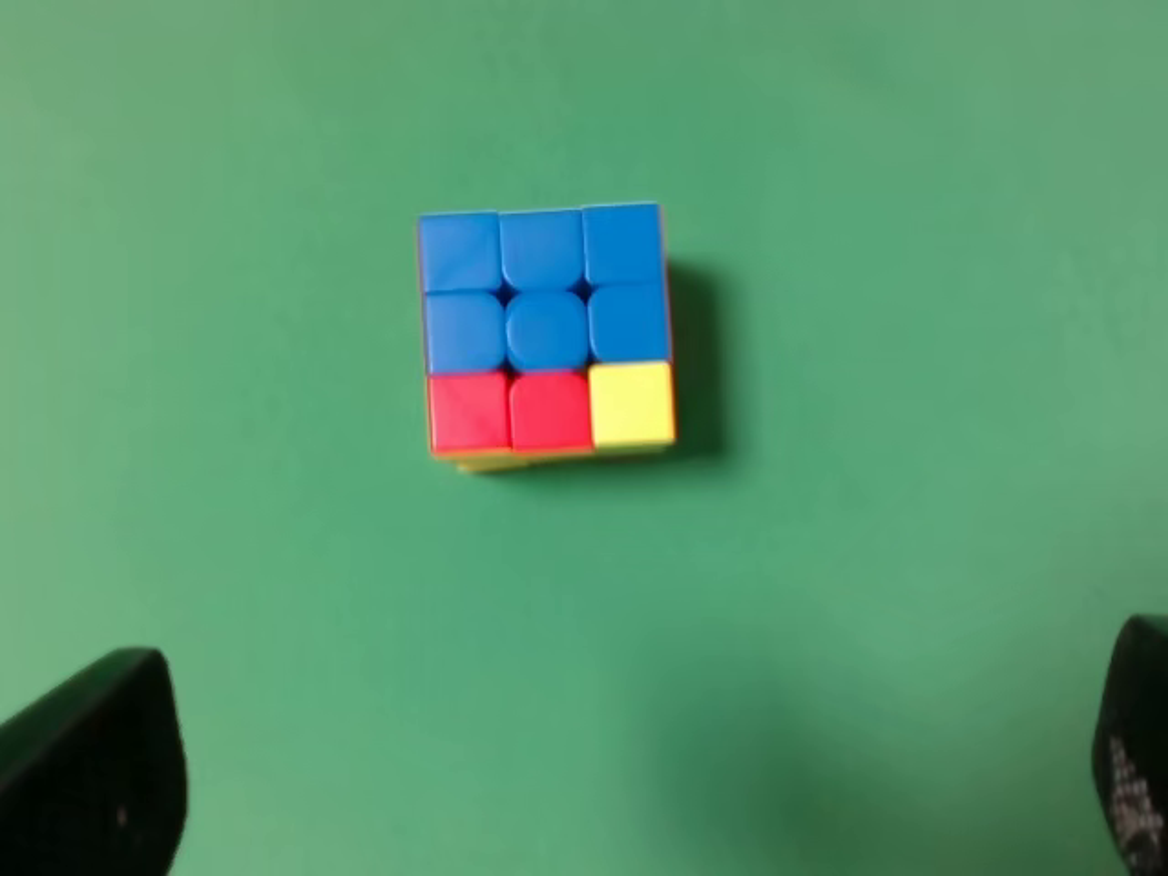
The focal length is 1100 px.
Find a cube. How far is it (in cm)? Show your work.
Location: (544, 302)
Edge pixels: (426, 344), (670, 329)
Size in the image = sqrt((670 - 426)**2 + (344 - 329)**2) = 244 px
Real size ~ 5.5 cm
Depth = focal length * real size / size in the image = 1100 * 5.5 / 244 = 24.8 cm
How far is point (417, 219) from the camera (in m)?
0.30
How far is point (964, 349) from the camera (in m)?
0.31
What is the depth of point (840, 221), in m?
0.31
